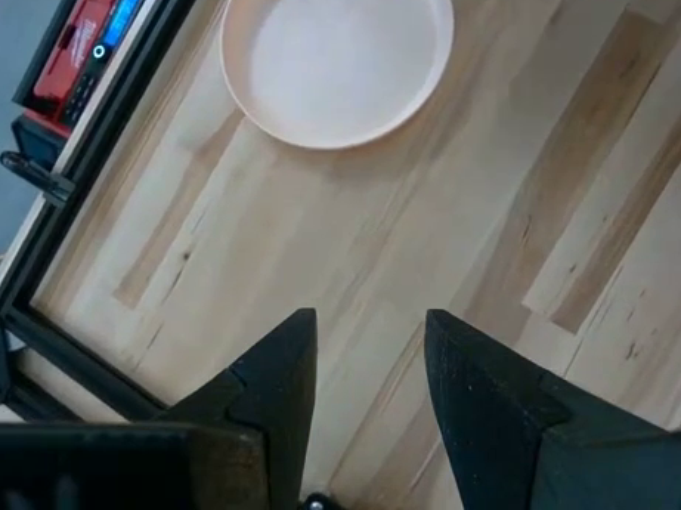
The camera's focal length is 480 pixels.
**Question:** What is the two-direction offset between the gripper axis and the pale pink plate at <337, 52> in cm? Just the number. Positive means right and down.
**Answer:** (-0.8, -7.2)

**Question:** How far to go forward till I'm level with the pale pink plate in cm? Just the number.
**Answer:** 32.7

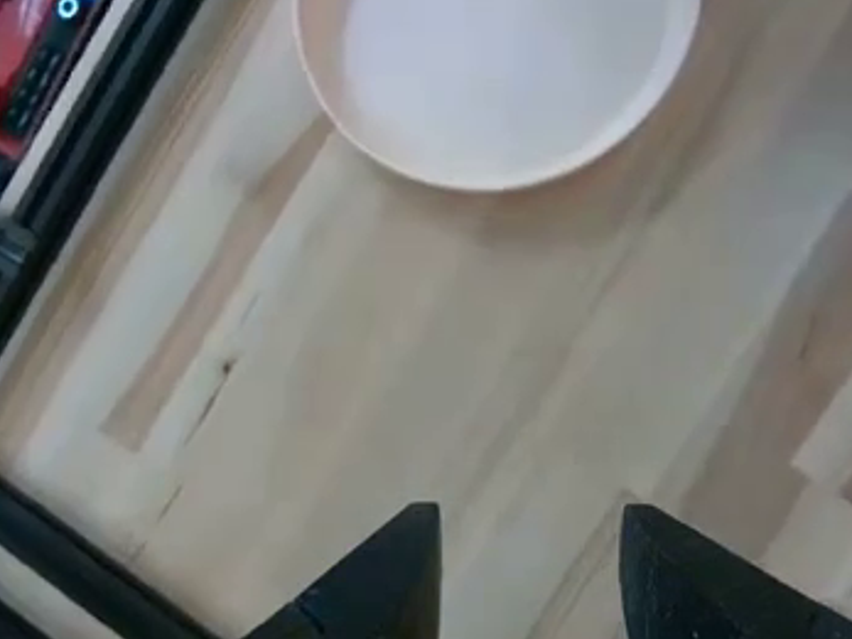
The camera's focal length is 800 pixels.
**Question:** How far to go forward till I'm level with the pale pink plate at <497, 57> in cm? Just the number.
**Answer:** 31.4

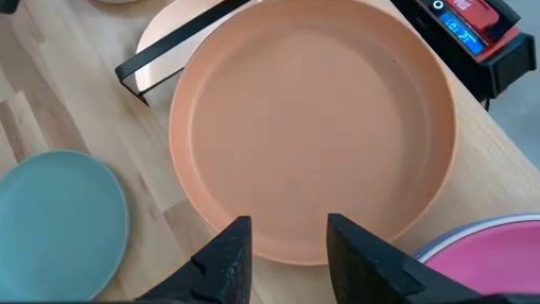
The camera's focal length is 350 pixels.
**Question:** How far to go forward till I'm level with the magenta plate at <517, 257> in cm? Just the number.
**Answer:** 6.8

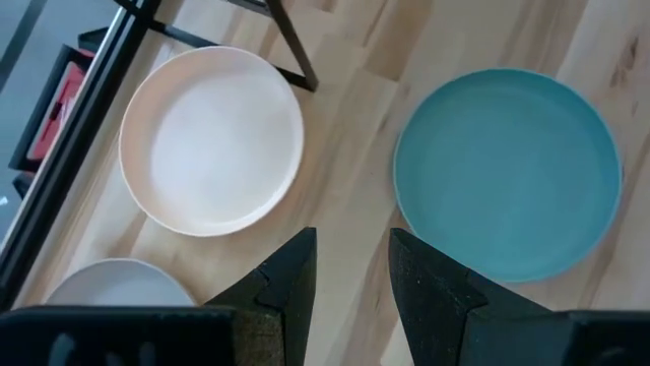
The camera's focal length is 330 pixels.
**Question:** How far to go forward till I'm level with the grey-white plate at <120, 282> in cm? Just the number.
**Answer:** 17.8

